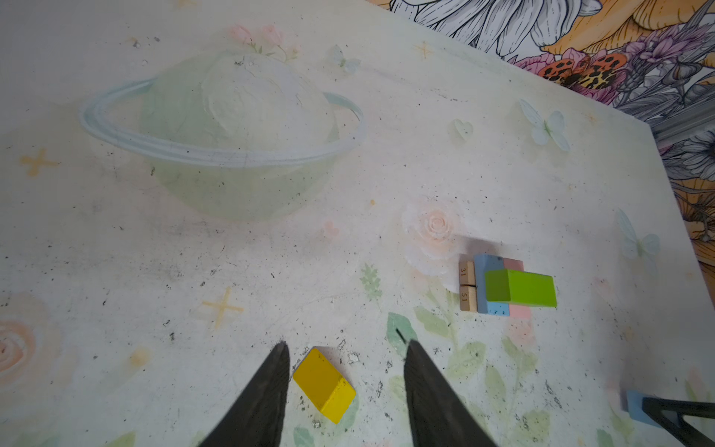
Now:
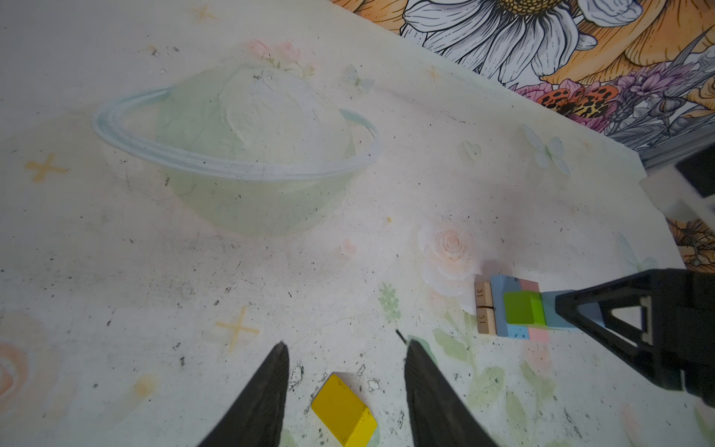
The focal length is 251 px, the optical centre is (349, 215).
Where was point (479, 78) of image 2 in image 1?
[475, 52]
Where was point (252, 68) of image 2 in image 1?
[233, 54]
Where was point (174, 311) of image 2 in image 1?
[163, 292]
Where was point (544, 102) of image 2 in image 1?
[546, 74]
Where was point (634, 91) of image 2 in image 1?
[644, 58]
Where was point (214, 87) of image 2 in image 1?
[196, 76]
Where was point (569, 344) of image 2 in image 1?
[555, 321]
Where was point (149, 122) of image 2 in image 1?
[133, 114]
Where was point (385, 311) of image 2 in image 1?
[366, 290]
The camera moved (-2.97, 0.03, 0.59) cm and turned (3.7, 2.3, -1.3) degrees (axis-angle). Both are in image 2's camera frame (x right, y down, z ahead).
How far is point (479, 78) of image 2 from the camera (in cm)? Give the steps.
Same point in image 1: (475, 52)
Lens distortion: small, but non-square pixels can throw off triangulation
Estimated depth ≈ 45.3 cm
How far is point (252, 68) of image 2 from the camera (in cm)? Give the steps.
Same point in image 1: (233, 54)
Lens distortion: small, but non-square pixels can throw off triangulation
Estimated depth ≈ 28.8 cm
